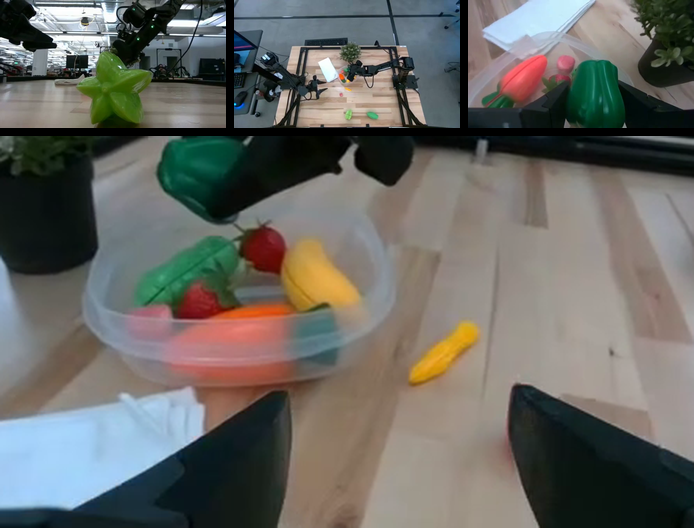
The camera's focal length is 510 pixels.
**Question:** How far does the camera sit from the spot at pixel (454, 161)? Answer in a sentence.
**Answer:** The camera is separated from the spot at pixel (454, 161) by 23.9 inches.

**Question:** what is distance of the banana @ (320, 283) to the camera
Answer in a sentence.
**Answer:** The distance between the lens and the banana @ (320, 283) is 12.3 inches.

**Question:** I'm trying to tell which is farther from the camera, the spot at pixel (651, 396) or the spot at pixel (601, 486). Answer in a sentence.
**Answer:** Depth comparison of the spot at pixel (651, 396) and the spot at pixel (601, 486): the farther is the spot at pixel (651, 396).

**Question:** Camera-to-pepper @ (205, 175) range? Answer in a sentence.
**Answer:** In camera coordinates, the pepper @ (205, 175) has a depth of 11.4 inches.

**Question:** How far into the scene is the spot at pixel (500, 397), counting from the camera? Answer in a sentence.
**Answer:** The spot at pixel (500, 397) sits 11.3 inches from the camera.

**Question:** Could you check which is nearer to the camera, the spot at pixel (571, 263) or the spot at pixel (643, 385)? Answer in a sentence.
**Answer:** Between the spot at pixel (571, 263) and the spot at pixel (643, 385), the one that comes first in depth is the spot at pixel (643, 385).

